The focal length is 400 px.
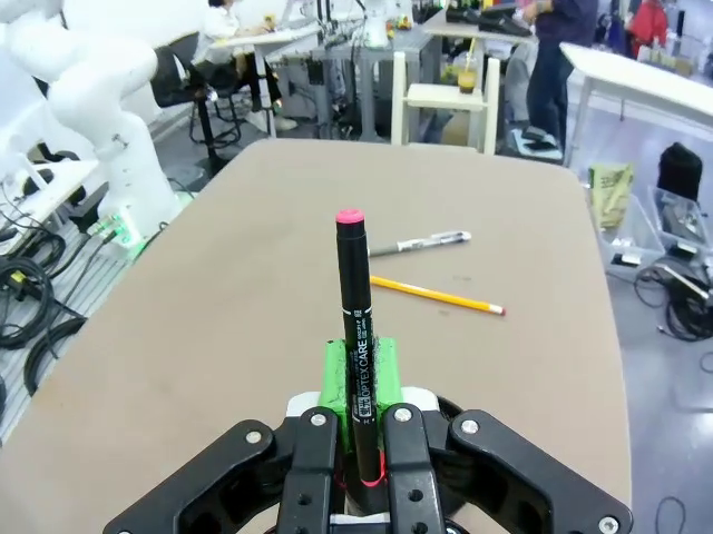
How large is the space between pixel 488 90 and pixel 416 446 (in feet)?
5.077

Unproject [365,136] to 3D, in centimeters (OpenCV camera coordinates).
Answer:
(5.3, -84.3, 236.0)

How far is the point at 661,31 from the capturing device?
2157 mm

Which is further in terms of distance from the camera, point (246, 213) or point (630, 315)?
point (630, 315)

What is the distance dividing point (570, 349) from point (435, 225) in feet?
0.771

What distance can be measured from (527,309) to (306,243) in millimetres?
271

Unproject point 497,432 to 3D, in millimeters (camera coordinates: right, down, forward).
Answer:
(34, 39, 90)

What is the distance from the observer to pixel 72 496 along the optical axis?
25.9 centimetres

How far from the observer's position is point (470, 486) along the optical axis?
0.091 meters

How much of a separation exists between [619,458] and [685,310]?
5.527ft

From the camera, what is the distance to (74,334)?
0.584m

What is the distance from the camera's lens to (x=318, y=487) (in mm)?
78

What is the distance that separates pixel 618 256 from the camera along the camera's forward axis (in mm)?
1584

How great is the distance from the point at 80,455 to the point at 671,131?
4.461m

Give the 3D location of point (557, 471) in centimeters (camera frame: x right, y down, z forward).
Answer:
(4.4, 4.4, 7.4)

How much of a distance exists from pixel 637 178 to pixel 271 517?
2.924 m

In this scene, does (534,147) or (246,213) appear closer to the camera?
(246,213)

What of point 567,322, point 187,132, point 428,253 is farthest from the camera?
point 187,132

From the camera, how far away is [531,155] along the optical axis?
1555 millimetres

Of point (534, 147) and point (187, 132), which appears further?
point (187, 132)

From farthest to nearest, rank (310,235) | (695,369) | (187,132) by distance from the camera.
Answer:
(187,132) → (695,369) → (310,235)

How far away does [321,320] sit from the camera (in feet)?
1.320

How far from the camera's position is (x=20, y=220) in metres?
0.756
